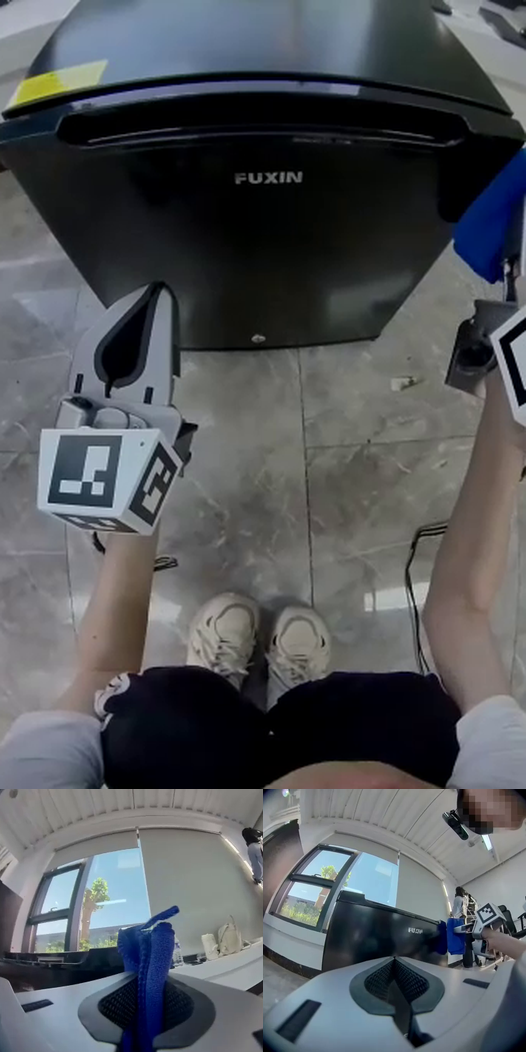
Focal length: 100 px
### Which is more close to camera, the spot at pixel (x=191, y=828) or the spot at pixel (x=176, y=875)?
The spot at pixel (x=176, y=875).

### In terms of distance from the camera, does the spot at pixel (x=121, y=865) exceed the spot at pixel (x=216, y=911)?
Yes.

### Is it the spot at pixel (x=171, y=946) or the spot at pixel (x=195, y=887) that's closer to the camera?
The spot at pixel (x=171, y=946).

